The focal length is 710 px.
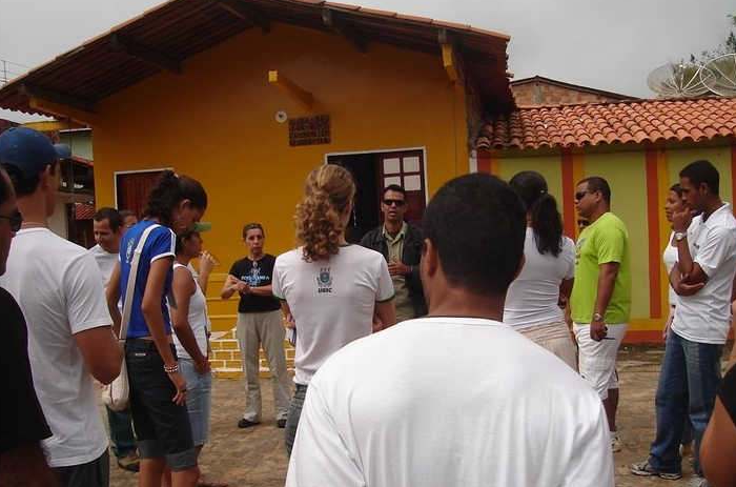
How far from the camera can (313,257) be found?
2.92 metres

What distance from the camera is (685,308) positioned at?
442 cm

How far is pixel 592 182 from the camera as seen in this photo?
5077 mm

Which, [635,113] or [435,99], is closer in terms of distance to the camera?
[435,99]

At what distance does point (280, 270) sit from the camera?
3.06 meters

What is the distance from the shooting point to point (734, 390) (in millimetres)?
1665

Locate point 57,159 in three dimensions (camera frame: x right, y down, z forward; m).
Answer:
(-1.07, -0.29, 2.47)

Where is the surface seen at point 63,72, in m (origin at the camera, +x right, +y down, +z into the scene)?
(-4.18, -2.36, 9.87)

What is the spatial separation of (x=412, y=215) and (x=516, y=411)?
360 inches

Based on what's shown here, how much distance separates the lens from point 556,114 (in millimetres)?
12062

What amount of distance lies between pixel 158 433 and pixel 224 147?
26.1ft

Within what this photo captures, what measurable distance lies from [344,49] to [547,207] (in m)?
6.99

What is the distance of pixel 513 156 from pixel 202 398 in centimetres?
732

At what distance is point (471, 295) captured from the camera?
1.41 m

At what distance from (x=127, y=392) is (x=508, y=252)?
250 cm

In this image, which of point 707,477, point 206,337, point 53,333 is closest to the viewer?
point 707,477

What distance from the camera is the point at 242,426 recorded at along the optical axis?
22.0ft

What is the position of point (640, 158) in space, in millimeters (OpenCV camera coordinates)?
(3837, -1198, 10007)

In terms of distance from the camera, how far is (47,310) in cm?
233

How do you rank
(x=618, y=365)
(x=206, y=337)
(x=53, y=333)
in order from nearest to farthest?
1. (x=53, y=333)
2. (x=206, y=337)
3. (x=618, y=365)

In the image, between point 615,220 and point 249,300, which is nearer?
point 615,220

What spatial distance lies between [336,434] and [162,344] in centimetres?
220

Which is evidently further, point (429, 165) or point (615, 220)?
point (429, 165)
